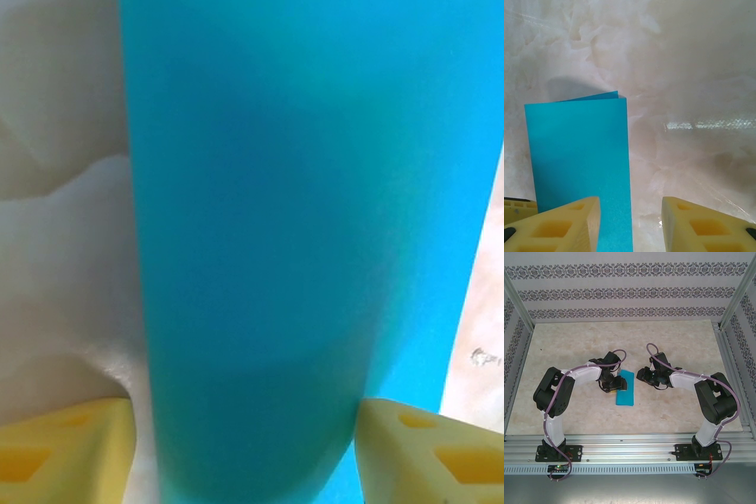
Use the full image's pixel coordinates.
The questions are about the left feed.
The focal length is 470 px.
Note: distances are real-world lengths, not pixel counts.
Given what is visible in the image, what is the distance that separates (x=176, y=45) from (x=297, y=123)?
0.90 inches

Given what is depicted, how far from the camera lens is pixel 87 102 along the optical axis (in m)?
0.066

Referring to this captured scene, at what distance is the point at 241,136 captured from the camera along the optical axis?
0.074 meters

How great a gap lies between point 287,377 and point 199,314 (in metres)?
0.027

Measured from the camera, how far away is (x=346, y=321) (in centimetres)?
10.0

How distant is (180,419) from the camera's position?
0.316 ft

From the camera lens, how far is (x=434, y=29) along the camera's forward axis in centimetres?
8.0

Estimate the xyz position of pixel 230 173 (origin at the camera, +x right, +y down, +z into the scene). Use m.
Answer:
(-0.004, -0.013, 0.076)

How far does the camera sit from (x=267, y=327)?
0.092m

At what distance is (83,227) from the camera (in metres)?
0.073

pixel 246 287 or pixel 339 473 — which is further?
pixel 339 473

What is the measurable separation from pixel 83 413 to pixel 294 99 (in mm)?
64

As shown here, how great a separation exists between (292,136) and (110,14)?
0.033 metres

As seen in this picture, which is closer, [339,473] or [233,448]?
[233,448]

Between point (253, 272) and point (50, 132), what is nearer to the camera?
point (50, 132)

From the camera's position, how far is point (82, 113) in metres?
0.067

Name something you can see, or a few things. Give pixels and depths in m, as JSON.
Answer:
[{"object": "paper", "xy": [318, 173], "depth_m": 0.082}]

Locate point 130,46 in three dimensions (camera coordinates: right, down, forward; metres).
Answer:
(-0.017, -0.029, 0.065)
